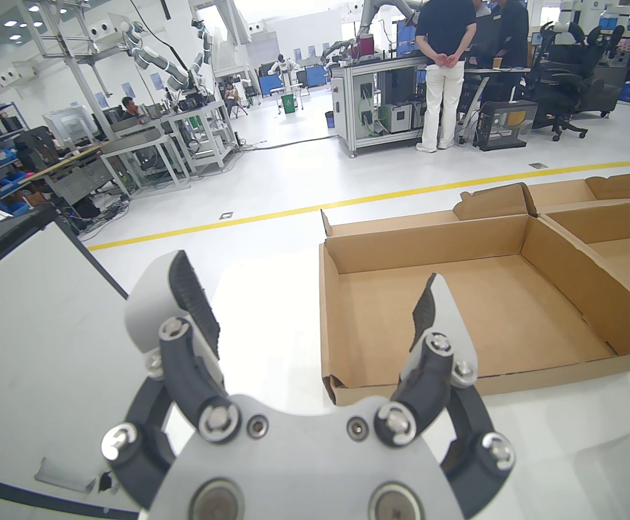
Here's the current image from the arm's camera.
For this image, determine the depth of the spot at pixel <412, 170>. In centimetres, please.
The spot at pixel <412, 170> has a depth from the camera of 244 centimeters.
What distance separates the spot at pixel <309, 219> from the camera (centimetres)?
In camera coordinates, the spot at pixel <309, 219> has a depth of 206 centimeters.
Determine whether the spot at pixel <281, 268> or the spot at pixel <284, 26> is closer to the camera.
Comparing the spot at pixel <281, 268> and the spot at pixel <284, 26>, the smaller distance from the camera belongs to the spot at pixel <281, 268>.
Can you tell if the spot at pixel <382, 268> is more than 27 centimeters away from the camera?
Yep
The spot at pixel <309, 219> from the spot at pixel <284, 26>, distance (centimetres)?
A string stretched from the spot at pixel <309, 219> to the spot at pixel <284, 26> would measure 495 centimeters.
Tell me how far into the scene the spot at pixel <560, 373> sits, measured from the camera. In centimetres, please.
The distance between the camera and the spot at pixel <560, 373> comes out to 19 centimeters.
